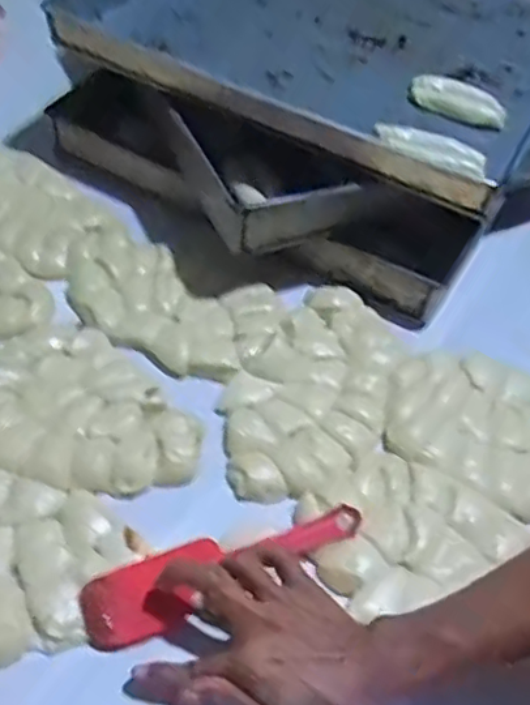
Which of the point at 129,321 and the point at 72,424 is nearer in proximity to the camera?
the point at 72,424

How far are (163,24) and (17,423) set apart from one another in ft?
1.529

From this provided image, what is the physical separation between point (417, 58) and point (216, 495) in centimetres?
52.7

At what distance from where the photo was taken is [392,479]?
57.9 cm

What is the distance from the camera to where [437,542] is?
54.6 cm

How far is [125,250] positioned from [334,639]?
1.404 ft

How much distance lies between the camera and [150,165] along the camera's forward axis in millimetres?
755

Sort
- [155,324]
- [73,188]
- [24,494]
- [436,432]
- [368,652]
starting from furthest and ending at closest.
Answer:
[73,188], [155,324], [436,432], [24,494], [368,652]

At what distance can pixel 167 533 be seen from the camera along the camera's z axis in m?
0.550

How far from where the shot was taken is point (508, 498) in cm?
57.8

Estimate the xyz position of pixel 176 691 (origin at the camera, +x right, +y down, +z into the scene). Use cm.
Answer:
(-5.6, 21.4, 46.7)

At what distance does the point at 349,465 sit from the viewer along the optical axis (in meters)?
0.587

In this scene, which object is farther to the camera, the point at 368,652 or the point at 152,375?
the point at 152,375

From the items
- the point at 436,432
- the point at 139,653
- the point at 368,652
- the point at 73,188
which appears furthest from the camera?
the point at 73,188

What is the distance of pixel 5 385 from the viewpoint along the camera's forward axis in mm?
605

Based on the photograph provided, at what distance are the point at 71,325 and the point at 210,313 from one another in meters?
0.125

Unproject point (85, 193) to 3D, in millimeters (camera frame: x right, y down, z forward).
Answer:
(-188, -166, 782)

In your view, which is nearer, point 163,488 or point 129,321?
point 163,488

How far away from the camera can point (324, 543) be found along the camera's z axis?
53.7 cm

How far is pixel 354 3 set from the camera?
0.842m

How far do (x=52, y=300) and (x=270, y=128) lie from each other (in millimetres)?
252

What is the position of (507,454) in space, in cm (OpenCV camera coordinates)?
(19.8, 8.4, 60.5)

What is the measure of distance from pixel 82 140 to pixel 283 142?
0.811 ft
